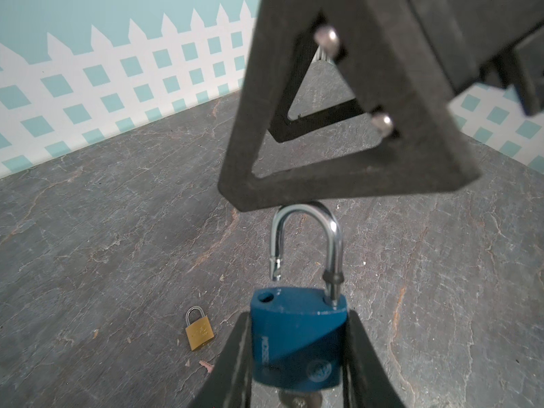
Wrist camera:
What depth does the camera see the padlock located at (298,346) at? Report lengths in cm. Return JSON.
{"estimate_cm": 8.6}
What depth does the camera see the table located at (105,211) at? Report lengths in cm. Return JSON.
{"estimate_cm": 38.0}
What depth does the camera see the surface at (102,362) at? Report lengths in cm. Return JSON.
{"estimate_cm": 26.5}
